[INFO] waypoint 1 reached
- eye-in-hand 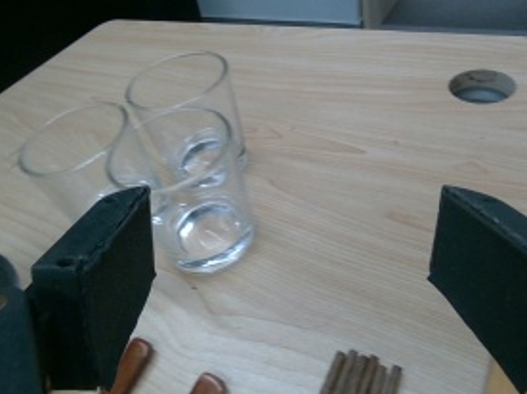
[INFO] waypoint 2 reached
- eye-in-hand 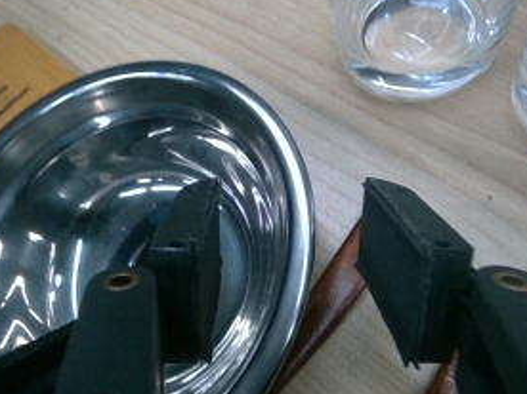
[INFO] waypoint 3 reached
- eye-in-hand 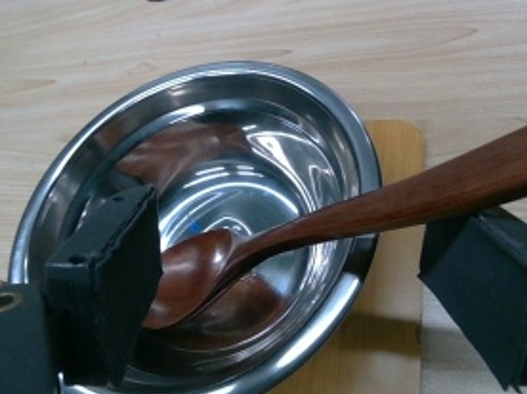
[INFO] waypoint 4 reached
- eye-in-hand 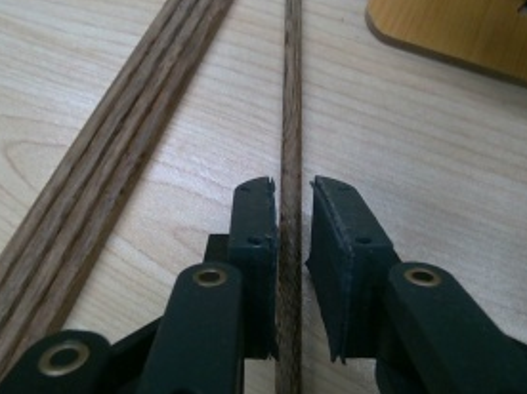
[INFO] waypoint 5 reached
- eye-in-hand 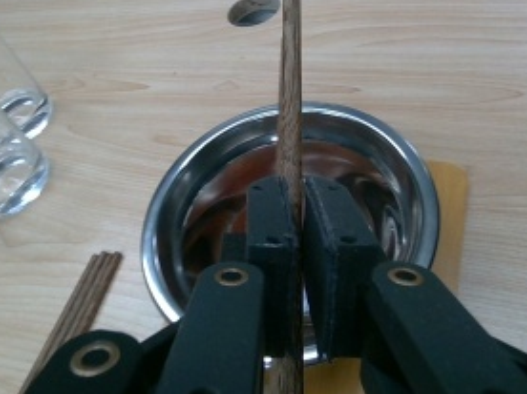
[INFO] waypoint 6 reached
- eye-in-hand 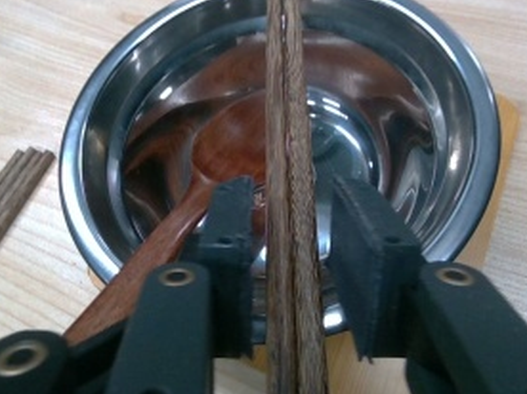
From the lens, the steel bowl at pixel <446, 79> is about 13.2 cm away.
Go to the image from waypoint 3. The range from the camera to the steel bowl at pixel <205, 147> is 18.7 cm.
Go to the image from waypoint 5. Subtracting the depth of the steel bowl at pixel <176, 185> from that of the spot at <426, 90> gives 5.5 cm.
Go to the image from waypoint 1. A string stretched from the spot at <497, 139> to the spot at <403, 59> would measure 13.4 cm.
